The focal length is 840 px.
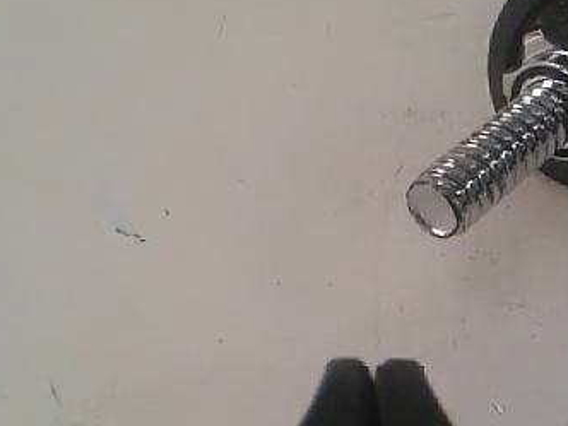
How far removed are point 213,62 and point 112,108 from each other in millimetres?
54

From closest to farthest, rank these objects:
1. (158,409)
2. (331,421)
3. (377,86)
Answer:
(331,421) < (158,409) < (377,86)

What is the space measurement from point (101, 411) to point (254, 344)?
0.051 metres

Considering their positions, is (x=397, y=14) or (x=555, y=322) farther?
(x=397, y=14)

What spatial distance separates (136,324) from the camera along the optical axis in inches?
11.36

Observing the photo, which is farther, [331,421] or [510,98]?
[510,98]

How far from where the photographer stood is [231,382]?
0.889 feet

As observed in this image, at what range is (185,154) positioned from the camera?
35.1 cm

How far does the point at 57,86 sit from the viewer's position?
0.387m

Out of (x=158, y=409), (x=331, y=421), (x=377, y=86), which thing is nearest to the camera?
(x=331, y=421)

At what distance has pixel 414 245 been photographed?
311 millimetres

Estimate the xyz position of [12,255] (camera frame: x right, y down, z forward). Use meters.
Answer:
(-0.096, 0.015, 0.312)

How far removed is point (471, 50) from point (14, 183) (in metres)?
0.216

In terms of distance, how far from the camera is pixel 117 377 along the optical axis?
274mm

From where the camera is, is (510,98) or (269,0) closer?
(510,98)

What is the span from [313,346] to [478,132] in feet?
0.294

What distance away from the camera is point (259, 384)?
270 mm

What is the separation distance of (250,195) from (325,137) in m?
0.047

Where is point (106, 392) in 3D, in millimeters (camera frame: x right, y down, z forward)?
(-55, 56, 270)

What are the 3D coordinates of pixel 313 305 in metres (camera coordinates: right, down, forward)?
(0.010, 0.032, 0.292)

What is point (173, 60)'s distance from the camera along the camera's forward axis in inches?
15.76

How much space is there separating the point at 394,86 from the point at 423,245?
0.328ft

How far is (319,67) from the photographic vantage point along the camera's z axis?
1.295 ft
